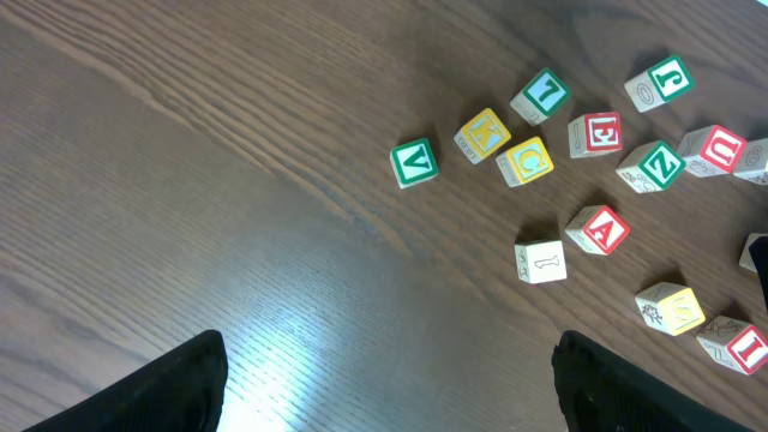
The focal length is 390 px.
Treated as a south-up map, would the red-lettered block seen at (595, 139) lie to the south of the white cube seen at (540, 256)?
yes
If the camera turned away from the red-lettered block seen at (595, 139) by mistake, from which edge of the view would the red-lettered block seen at (595, 139) leave, left or right?
right
Would a rightward swipe starting at the green-marked cube seen at (414, 166), as seen by the camera, head toward the white cube seen at (540, 256)?
yes
Gripper shoves the white cube seen at (540, 256) sideways, camera view: which way does it go, left or right?
right
In the horizontal range covered by the red-lettered block seen at (595, 139) and the green-marked cube seen at (414, 166), is the red-lettered block seen at (595, 139) at the left or right end?
right
